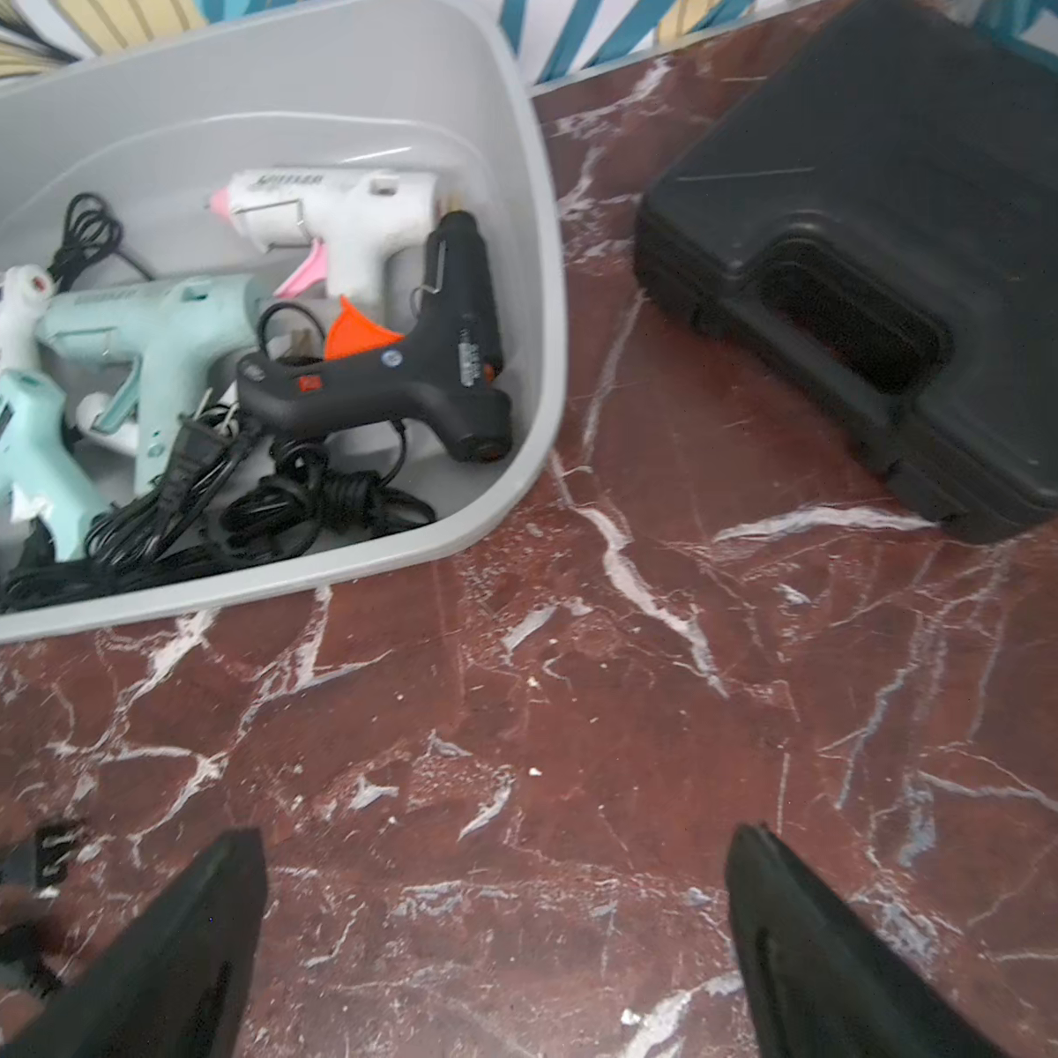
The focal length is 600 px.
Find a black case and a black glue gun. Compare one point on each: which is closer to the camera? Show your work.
Black case: at (984, 255), depth ≈ 26.6 cm
Black glue gun: at (420, 376), depth ≈ 31.2 cm
Compare the depths: 26.6 < 31.2
Answer: black case
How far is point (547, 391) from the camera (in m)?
0.252
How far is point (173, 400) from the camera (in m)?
0.331
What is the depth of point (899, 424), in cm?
26.7
